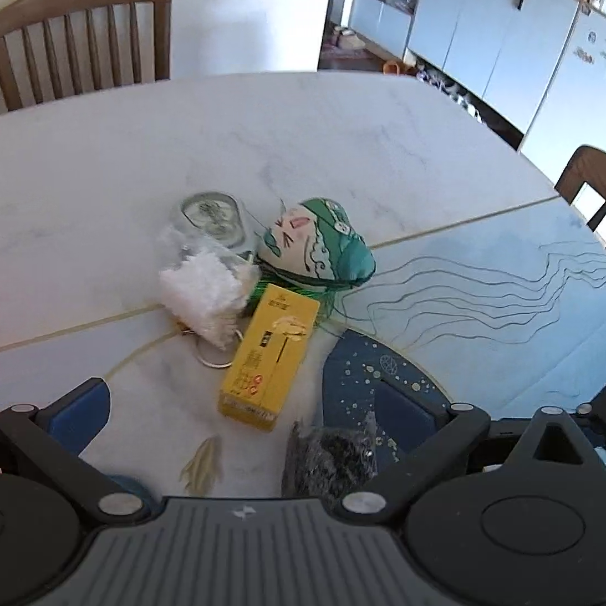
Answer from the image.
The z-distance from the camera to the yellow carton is 19.3cm.
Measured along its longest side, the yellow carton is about 7.4cm.
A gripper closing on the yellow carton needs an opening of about 3.1cm.
